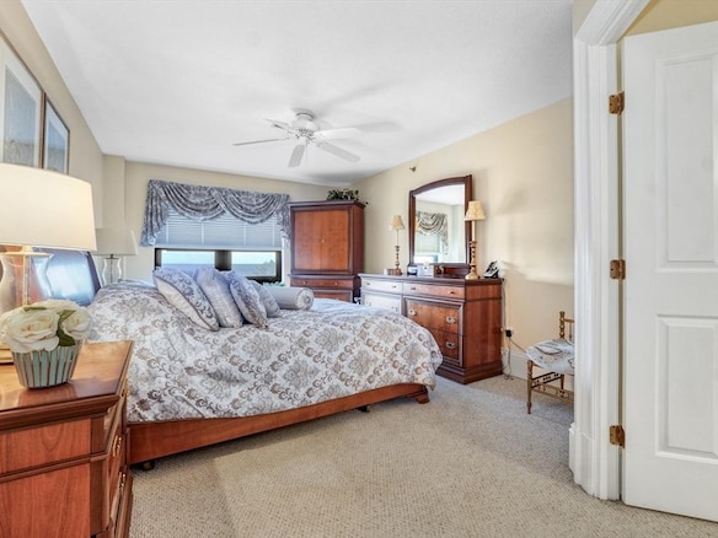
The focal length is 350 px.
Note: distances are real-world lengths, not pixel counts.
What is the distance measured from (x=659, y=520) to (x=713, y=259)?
3.65 feet

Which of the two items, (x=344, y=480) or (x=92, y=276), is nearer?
(x=344, y=480)

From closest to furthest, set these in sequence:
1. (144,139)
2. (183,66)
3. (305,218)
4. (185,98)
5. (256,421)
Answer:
1. (256,421)
2. (183,66)
3. (185,98)
4. (144,139)
5. (305,218)

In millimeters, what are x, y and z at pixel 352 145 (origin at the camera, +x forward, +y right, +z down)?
(4083, -76, -1442)

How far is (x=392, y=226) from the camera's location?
4603mm

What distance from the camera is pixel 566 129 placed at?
9.43ft

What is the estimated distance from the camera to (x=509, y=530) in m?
1.40

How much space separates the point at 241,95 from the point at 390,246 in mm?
2821

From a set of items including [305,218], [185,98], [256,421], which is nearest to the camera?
[256,421]

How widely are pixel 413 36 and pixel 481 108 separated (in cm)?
124

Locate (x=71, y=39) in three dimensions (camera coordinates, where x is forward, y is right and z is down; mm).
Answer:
(2149, -1739, -1391)

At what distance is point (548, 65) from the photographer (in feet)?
7.93

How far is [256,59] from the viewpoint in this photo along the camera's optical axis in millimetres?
2354

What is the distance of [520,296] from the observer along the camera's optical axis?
3.31m

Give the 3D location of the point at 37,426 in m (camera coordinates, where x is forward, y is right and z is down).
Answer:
(0.79, -0.72, 0.35)

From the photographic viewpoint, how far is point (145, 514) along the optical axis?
4.99ft

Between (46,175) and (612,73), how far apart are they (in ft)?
7.51

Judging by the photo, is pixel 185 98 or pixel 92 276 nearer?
pixel 92 276

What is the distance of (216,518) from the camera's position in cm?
149

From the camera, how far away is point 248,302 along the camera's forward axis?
2202 mm

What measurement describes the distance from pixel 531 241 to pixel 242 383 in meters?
2.70

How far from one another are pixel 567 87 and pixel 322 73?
1.90 m
